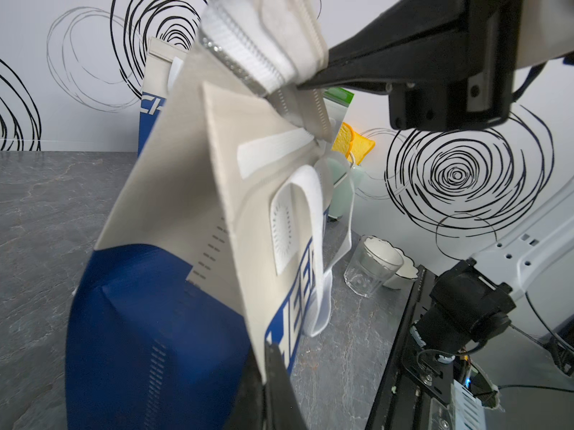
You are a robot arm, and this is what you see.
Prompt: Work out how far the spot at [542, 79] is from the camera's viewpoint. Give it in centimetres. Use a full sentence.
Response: Measured from the camera, the spot at [542, 79] is 55.2cm away.

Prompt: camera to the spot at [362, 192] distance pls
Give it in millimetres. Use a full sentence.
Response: In camera coordinates, the spot at [362, 192] has a depth of 766mm.

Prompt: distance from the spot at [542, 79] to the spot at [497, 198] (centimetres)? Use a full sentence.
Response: Measured in 3D, the distance from the spot at [542, 79] to the spot at [497, 198] is 23.4cm.

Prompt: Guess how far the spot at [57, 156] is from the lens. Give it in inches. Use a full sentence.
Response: In this image, the depth of the spot at [57, 156] is roughly 17.8in.

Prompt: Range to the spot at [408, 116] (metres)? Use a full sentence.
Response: In this image, the depth of the spot at [408, 116] is roughly 0.180m.

